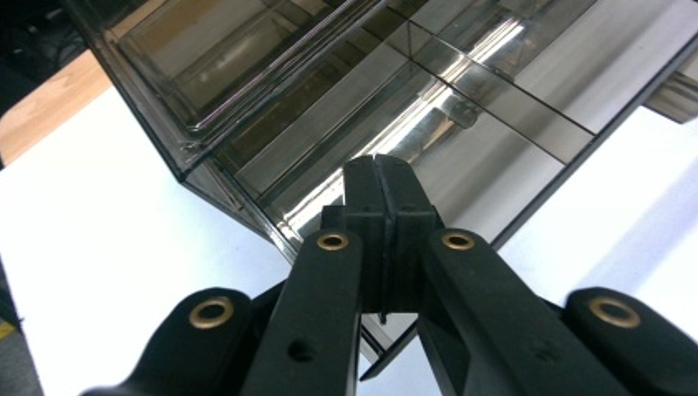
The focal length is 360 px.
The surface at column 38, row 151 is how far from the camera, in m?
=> ~0.27 m
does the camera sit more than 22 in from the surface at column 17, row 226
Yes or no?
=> no
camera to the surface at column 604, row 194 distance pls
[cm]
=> ~16 cm
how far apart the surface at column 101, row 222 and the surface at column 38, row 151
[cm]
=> ~10 cm
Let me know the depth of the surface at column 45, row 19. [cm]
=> ~141 cm
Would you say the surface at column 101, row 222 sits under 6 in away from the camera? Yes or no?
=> no
